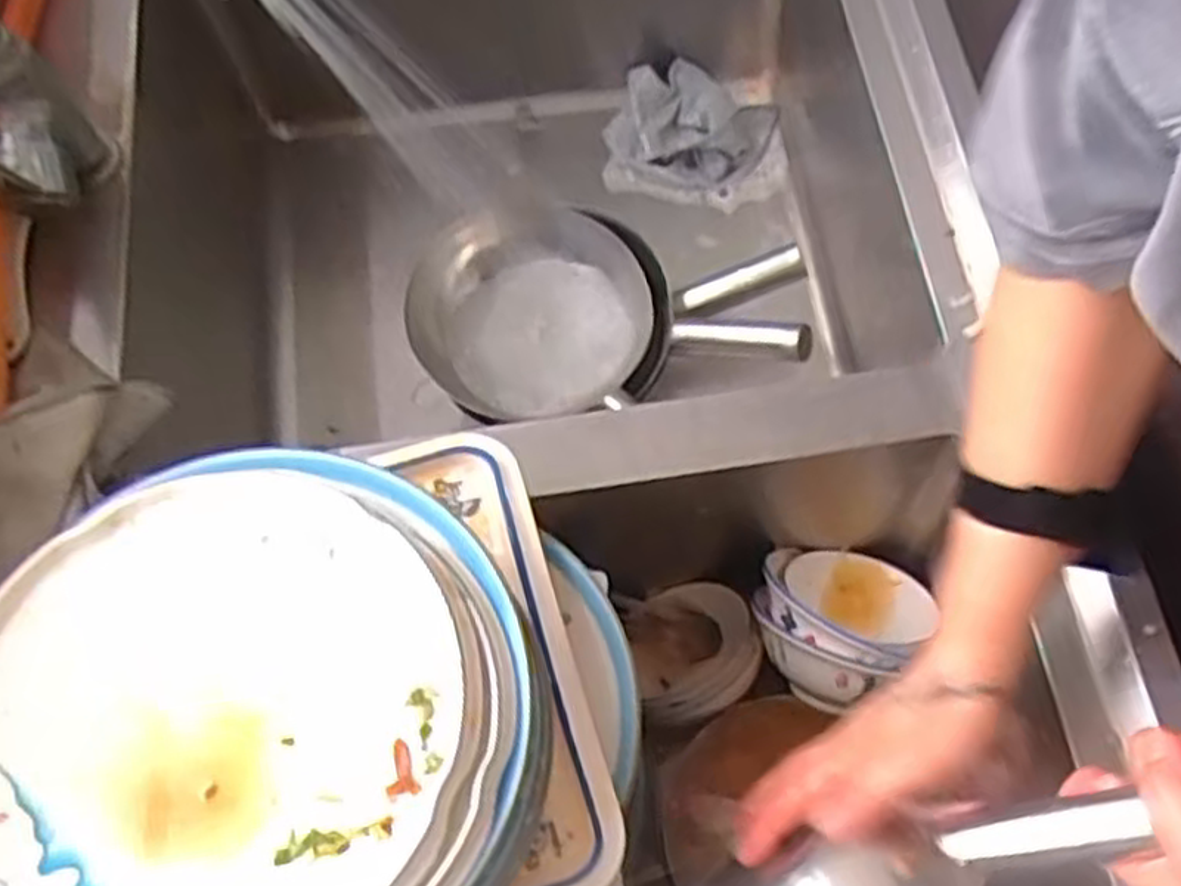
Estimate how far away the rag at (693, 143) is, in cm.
94.9
